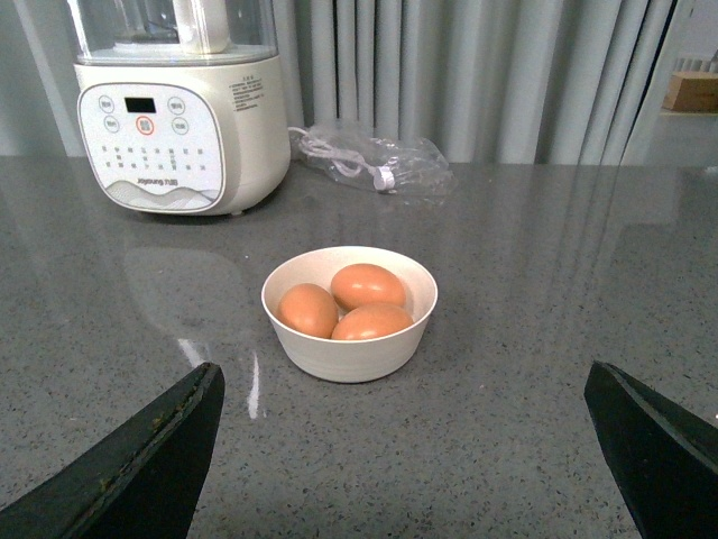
Prompt: Tell me which of the point at <365, 429> and the point at <267, 335> sits nearer to the lens.
Response: The point at <365, 429>.

Prompt: Please report the distance between the lens and the point at <231, 317>.
Response: 355 millimeters.

Prompt: Estimate depth: the point at <35, 322>.
Response: 347 millimeters.

